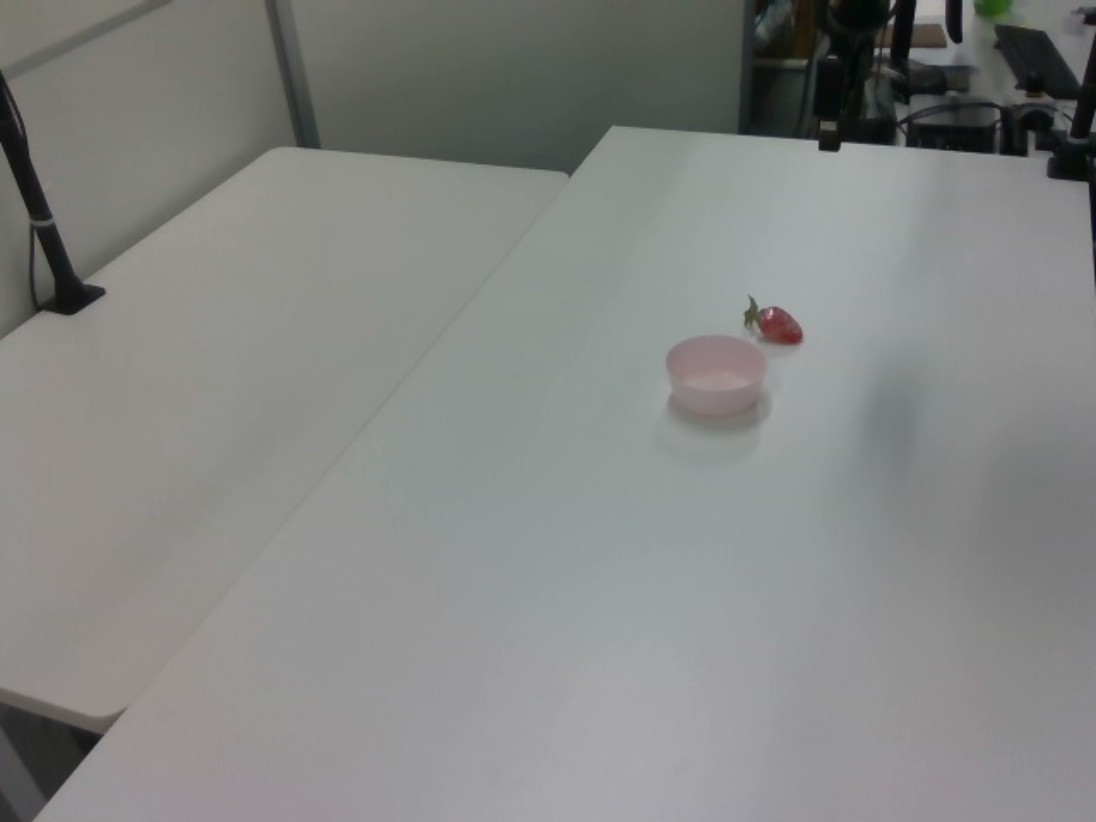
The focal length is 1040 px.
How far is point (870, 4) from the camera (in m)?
1.003
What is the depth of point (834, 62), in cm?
101.2
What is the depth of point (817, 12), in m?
1.031
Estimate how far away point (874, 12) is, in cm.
101.0
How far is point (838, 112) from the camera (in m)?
1.036
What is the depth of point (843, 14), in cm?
101.1
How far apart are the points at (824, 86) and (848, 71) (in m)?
0.042
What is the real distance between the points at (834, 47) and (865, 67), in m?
0.080
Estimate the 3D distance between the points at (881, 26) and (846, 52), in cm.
4.0
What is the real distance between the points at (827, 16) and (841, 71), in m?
0.058
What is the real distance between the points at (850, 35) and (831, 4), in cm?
3.5
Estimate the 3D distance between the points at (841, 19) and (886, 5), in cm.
4.5
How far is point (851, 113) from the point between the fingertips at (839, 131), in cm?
4.3
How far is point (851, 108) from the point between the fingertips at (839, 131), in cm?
4.4
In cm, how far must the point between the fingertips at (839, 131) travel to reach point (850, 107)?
4.4
